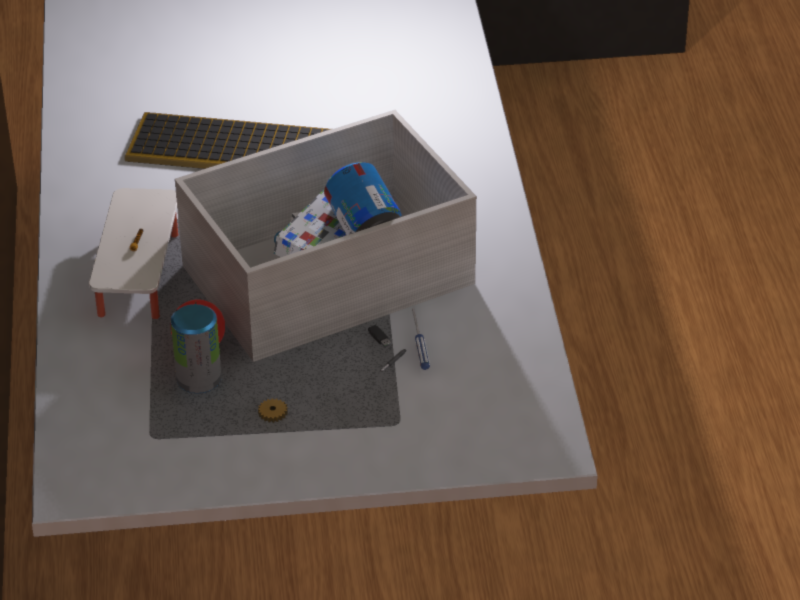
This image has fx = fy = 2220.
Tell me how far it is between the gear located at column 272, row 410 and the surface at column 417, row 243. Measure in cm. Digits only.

34

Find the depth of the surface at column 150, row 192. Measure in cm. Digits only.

350

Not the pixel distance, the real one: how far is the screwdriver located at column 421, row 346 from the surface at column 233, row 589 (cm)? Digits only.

70

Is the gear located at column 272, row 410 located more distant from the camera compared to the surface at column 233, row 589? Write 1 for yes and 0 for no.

0

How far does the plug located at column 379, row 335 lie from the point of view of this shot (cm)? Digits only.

333

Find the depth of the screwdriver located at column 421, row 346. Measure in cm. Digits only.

330

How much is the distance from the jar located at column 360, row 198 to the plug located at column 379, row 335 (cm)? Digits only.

21

